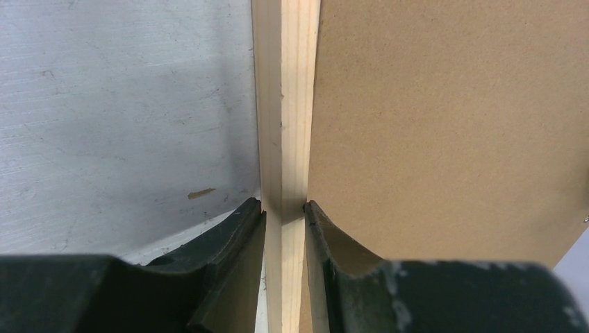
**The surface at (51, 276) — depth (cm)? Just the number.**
3.2

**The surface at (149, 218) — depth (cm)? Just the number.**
12.7

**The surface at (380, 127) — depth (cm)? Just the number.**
15.3

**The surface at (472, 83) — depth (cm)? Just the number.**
16.0

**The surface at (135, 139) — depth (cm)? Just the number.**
10.7

